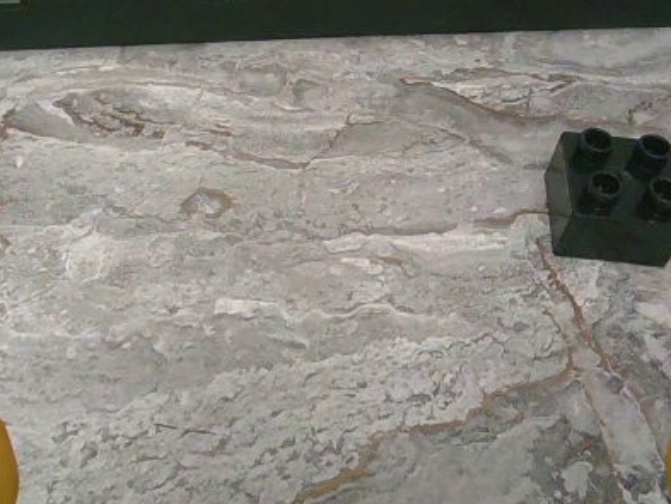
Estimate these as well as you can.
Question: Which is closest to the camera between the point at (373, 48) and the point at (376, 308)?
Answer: point at (376, 308)

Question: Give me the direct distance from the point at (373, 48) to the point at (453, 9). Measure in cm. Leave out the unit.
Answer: 3.2

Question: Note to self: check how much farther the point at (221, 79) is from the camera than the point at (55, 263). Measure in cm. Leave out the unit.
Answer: 4.4

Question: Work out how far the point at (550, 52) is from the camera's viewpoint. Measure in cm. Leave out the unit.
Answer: 24.0

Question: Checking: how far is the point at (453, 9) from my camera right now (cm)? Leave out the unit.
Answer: 23.3

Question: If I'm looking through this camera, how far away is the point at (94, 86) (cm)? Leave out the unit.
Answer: 22.2

